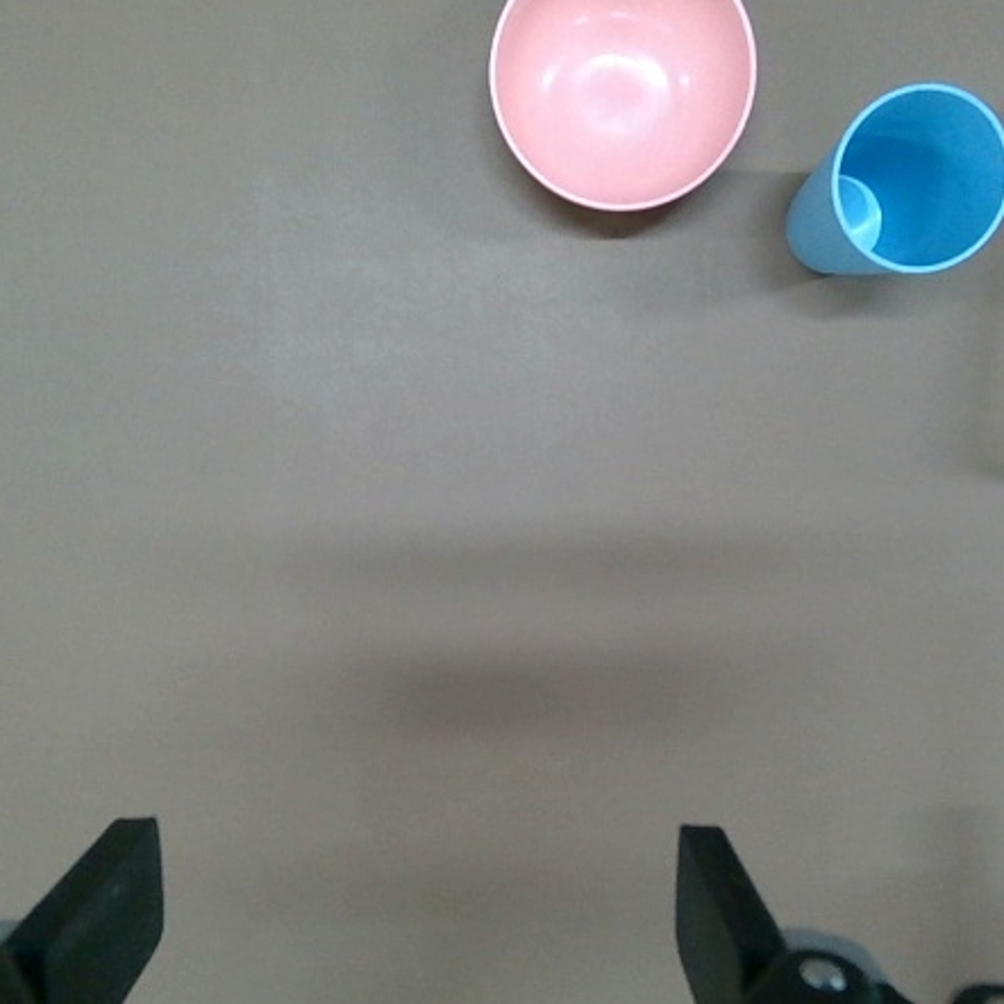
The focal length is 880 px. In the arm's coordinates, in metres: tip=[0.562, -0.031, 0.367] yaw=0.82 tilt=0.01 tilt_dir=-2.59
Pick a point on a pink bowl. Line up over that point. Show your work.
Pink bowl: pixel (623, 76)
Spot straight below the gripper: (469, 553)
Gap right in the picture: about 0.088 m
Gap up in the picture: about 0.267 m
Picture right, in the arm's axes = (cos(yaw), sin(yaw)) = (cos(0.82), sin(0.82)) = (0.682, 0.731)
Picture up, in the arm's axes = (-sin(yaw), cos(yaw)) = (-0.731, 0.682)
Move = gap right * picture right + gap up * picture up = 0.088 * (0.682, 0.731) + 0.267 * (-0.731, 0.682) = (-0.135, 0.246) m
New position = tip + move = (0.562, -0.031) + (-0.135, 0.246) = (0.427, 0.215) m
Length of the move = sqrt((-0.135)^2 + 0.246^2) = 0.281 m
Lined up before the move (within 0.02 m)? 0.281 >= 0.02, so no
